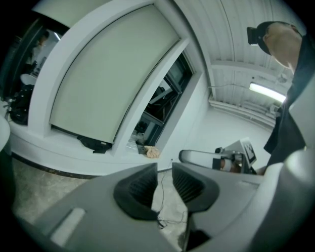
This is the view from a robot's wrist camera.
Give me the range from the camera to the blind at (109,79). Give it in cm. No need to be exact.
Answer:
Estimated at 61 centimeters.
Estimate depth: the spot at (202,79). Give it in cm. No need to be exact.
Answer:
Estimated at 141 centimeters.
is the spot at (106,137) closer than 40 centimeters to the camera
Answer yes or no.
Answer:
no
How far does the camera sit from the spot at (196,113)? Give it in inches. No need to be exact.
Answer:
Roughly 70 inches from the viewpoint.
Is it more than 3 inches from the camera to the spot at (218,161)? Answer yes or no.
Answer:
yes
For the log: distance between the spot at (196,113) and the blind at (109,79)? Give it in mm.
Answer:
Looks like 1900 millimeters.
